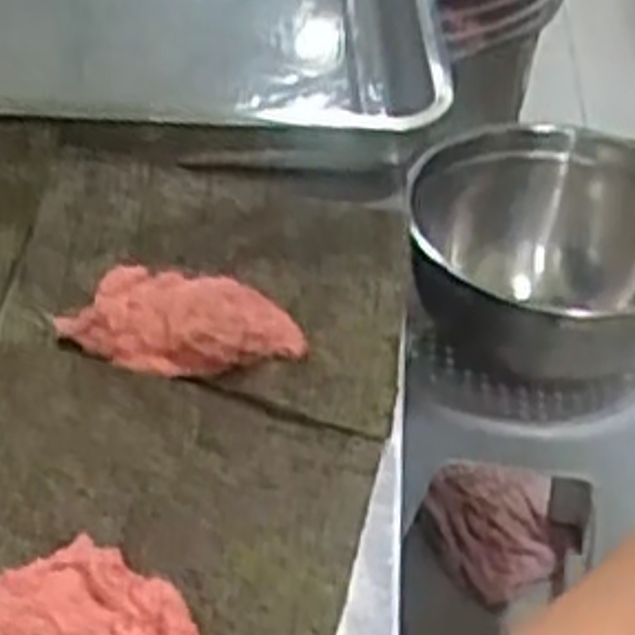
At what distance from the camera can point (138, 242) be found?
74.8 cm

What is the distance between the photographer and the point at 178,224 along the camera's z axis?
2.468 ft

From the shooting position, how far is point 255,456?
0.616 metres

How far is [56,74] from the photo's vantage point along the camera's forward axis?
42.65 inches

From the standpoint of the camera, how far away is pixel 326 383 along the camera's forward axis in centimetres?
66.6

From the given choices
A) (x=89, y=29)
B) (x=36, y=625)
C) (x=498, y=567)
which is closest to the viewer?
(x=36, y=625)

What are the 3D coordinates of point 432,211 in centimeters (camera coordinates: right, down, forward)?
(10.5, -9.6, 127.2)

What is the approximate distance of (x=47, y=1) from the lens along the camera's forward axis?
1048mm

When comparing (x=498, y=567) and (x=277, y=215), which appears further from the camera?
(x=498, y=567)

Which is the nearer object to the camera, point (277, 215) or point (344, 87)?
point (277, 215)

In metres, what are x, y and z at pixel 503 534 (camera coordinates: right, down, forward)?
(0.229, 0.267, 1.660)

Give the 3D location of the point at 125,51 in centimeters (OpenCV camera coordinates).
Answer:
(-14.8, -20.2, 105.4)

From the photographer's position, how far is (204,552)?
1.870 feet

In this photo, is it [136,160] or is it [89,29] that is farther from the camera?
[89,29]

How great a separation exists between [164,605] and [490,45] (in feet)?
2.920

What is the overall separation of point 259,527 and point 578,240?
2.360 feet

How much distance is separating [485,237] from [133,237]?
0.592 metres

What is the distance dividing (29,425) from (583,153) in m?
0.781

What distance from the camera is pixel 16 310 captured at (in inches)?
26.08

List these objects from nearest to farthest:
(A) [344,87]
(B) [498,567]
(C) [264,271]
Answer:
(C) [264,271] → (A) [344,87] → (B) [498,567]

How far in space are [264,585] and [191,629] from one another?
2.11 inches

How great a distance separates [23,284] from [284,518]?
0.204 metres

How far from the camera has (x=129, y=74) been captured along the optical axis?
1.069 m
